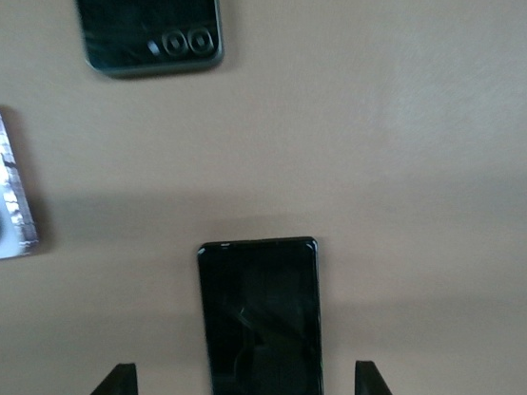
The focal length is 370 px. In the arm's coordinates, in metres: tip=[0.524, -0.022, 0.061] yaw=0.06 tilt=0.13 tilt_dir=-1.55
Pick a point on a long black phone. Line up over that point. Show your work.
Long black phone: at (263, 345)
Spot straight below the gripper: (254, 310)
Error right in the image: about 0.005 m
Error up in the image: about -0.023 m
Image right, in the arm's axes = (cos(yaw), sin(yaw)) = (cos(0.06), sin(0.06)) = (0.998, 0.060)
Image up, in the arm's axes = (-sin(yaw), cos(yaw)) = (-0.060, 0.998)
Move = error right * image right + error up * image up = 0.005 * (0.998, 0.060) + (-0.023) * (-0.060, 0.998) = (0.006, -0.023) m
New position = tip + move = (0.524, -0.022) + (0.006, -0.023) = (0.530, -0.045) m
Length of the move = sqrt(0.006^2 + (-0.023)^2) = 0.024 m
Lined up already (within 0.02 m)? 0.024 >= 0.02, so no
